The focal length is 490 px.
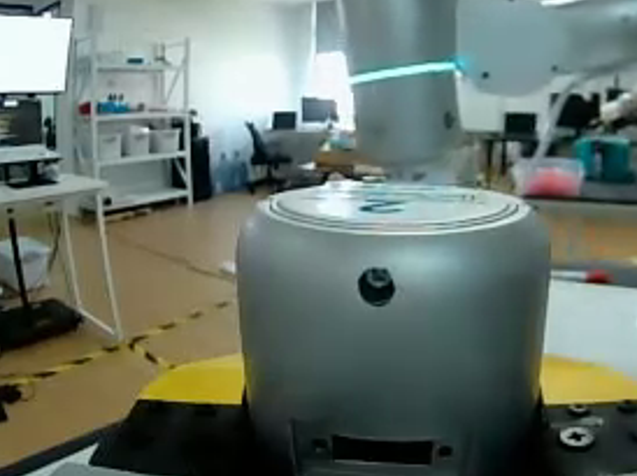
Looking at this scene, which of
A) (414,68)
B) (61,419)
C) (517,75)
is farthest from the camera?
(61,419)

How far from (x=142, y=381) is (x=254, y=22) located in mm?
4793

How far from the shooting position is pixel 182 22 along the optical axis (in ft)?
16.100

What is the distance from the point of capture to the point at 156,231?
13.445ft

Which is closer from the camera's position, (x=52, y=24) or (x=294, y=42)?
(x=52, y=24)

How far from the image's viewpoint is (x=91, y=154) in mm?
4267

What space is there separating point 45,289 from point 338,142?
1982 millimetres

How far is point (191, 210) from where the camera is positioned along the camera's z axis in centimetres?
489.2

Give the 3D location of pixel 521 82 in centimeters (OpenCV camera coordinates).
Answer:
(18.9, -14.3, 41.5)

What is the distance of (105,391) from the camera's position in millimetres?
1748

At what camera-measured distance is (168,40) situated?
484.9 centimetres

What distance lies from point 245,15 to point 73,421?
198.10 inches

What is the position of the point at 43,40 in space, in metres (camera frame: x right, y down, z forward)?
(-1.316, -0.823, 1.892)

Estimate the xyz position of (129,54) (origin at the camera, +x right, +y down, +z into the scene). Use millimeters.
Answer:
(-2026, -1786, 4589)

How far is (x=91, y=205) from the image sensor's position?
176.08 inches

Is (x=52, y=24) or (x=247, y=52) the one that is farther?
(x=247, y=52)

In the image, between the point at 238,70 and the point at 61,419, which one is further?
the point at 238,70

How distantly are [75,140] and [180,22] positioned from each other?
5.645ft

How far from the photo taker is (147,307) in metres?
2.581

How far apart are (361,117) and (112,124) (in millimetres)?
4607

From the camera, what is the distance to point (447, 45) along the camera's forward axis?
383 millimetres

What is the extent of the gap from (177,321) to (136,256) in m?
1.185

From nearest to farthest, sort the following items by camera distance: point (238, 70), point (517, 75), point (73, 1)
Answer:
point (517, 75) < point (73, 1) < point (238, 70)
